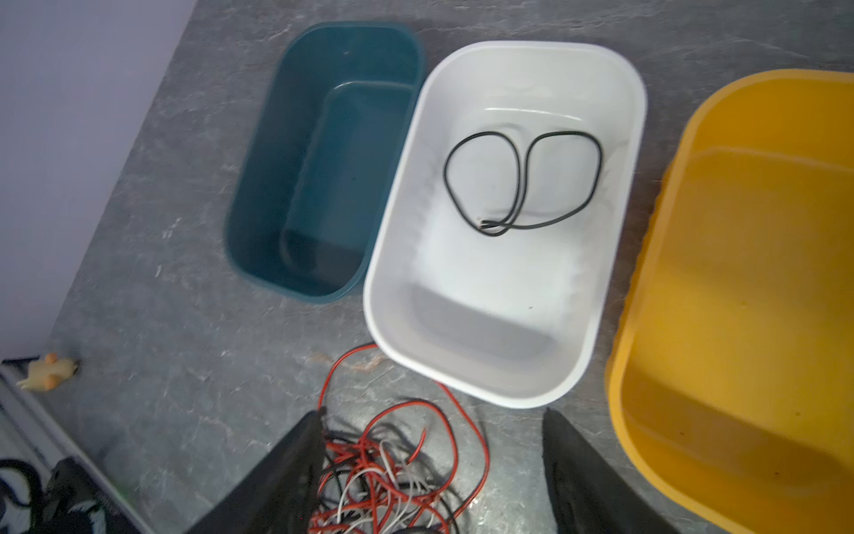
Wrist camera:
Planning a pinch grasp on the white tub: how wide is it?
a) 11.5 cm b) 23.1 cm c) 16.3 cm d) 8.1 cm
c) 16.3 cm
The white tub — how long is it?
a) 24.5 cm b) 9.2 cm c) 15.0 cm
a) 24.5 cm
What's the z-distance of the white tub from the camera?
a) 13.5 cm b) 26.7 cm c) 52.8 cm d) 104.6 cm
b) 26.7 cm
How far back from the lens is the teal bin?
a) 34.8 cm b) 16.8 cm
a) 34.8 cm
